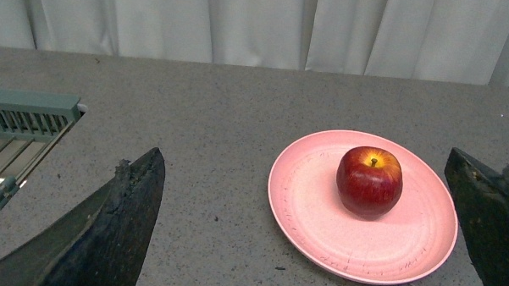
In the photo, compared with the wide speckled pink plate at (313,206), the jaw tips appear higher.
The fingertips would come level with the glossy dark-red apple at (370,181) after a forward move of 20 centimeters.
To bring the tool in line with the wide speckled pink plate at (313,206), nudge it right.
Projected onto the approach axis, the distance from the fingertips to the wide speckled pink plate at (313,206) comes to 22 centimeters.
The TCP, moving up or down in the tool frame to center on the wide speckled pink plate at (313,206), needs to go 26 centimeters down.
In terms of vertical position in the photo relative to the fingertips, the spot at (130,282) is further down.
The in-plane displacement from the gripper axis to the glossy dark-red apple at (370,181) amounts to 10 centimeters right and 20 centimeters down.
